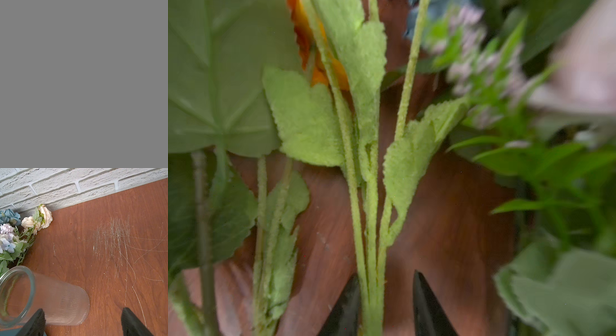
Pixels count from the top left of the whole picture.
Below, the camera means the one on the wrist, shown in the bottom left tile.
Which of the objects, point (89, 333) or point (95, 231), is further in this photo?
point (95, 231)

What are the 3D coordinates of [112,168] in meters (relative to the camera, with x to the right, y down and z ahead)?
(0.098, -0.267, 0.392)

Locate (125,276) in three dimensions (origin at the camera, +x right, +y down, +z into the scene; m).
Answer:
(0.104, 0.059, 0.299)

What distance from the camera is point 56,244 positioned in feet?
1.376

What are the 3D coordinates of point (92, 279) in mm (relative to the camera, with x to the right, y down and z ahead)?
(22, 71, 324)

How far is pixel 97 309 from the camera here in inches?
11.45

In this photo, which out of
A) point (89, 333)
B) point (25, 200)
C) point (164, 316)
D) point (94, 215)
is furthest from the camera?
point (25, 200)

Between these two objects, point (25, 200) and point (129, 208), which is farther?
point (25, 200)

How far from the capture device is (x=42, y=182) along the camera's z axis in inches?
16.96

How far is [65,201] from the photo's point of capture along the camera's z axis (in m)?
0.498

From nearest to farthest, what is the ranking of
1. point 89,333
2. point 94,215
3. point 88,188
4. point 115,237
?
point 89,333 < point 115,237 < point 94,215 < point 88,188

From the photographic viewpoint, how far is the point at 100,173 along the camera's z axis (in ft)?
1.330

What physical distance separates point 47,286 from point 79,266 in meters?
0.193

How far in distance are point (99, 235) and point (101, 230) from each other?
0.63 inches

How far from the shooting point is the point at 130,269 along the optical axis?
0.303 metres

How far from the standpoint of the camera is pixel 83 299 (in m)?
0.269

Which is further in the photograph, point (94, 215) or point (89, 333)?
point (94, 215)

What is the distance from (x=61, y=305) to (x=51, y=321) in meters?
0.026

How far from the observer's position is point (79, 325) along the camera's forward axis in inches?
11.34

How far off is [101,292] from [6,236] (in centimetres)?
33.1

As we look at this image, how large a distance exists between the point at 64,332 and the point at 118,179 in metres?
0.485

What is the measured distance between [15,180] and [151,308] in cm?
56.4

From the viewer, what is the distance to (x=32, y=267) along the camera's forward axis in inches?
16.18
